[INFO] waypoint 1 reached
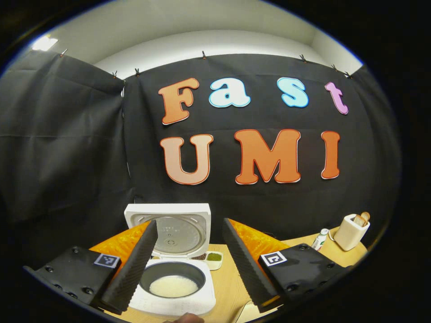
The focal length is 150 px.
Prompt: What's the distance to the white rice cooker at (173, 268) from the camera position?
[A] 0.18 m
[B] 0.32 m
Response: [B] 0.32 m

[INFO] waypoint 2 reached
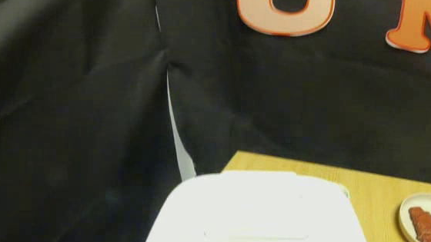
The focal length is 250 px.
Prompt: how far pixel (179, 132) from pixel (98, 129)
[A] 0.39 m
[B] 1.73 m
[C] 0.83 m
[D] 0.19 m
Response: [A] 0.39 m

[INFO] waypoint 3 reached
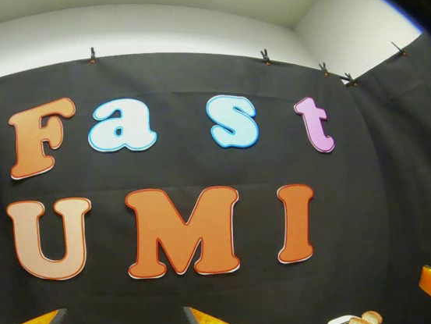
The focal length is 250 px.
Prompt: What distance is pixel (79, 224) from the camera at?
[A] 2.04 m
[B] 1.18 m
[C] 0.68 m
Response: [C] 0.68 m

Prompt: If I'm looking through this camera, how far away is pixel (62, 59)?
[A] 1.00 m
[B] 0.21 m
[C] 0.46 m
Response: [A] 1.00 m

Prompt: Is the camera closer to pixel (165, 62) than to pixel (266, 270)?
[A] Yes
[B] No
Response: [B] No

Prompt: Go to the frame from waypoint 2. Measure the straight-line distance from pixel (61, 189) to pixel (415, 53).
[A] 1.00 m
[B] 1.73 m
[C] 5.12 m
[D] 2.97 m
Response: [A] 1.00 m

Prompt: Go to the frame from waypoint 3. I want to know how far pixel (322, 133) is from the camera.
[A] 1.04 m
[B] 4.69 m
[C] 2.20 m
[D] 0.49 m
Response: [A] 1.04 m

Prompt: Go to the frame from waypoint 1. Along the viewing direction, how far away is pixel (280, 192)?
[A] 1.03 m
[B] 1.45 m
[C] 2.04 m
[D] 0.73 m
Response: [D] 0.73 m

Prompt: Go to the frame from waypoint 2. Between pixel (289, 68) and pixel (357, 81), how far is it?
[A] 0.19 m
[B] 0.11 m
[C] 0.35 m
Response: [A] 0.19 m

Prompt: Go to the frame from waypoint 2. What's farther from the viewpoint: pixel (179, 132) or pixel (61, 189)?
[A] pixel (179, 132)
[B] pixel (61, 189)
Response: [A] pixel (179, 132)

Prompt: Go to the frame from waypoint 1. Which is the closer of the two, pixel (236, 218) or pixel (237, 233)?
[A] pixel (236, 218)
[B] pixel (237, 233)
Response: [B] pixel (237, 233)

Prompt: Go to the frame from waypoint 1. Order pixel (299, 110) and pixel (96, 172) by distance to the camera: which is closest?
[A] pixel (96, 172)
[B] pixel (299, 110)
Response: [A] pixel (96, 172)

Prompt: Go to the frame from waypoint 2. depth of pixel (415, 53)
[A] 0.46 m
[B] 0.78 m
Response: [A] 0.46 m

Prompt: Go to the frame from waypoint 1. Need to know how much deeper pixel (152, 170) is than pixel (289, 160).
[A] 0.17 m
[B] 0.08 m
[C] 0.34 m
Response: [A] 0.17 m

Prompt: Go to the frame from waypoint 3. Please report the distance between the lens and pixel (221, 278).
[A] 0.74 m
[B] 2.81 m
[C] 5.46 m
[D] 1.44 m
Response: [A] 0.74 m

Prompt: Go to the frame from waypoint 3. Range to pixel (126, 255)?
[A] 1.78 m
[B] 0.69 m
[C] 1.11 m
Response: [B] 0.69 m

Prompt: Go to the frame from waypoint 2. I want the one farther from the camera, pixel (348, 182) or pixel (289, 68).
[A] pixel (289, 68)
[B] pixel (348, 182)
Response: [A] pixel (289, 68)

